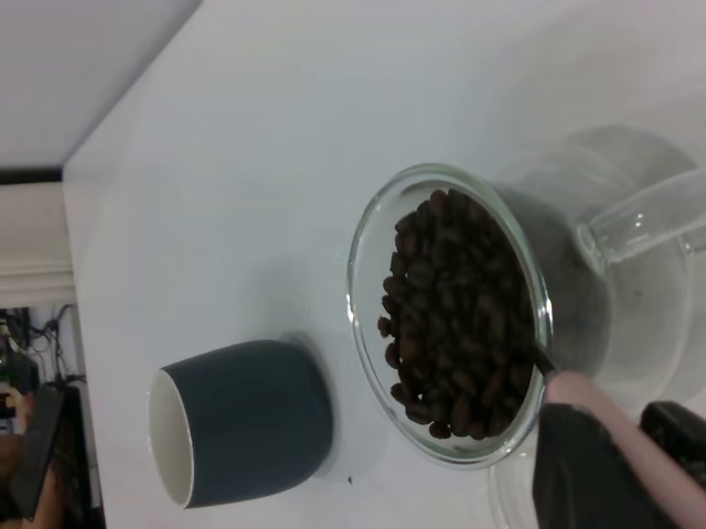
1. Roughly how far is the point at [680, 53] from the point at [646, 190] in the actual scene? Give it in centimetres. Round it.
4 centimetres
2. 50 centimetres: is the point at [680, 53] farther than that from the camera?
No
3. Looking at this photo, is the point at [646, 190] or the point at [511, 186] farther from where the picture was taken?
The point at [511, 186]
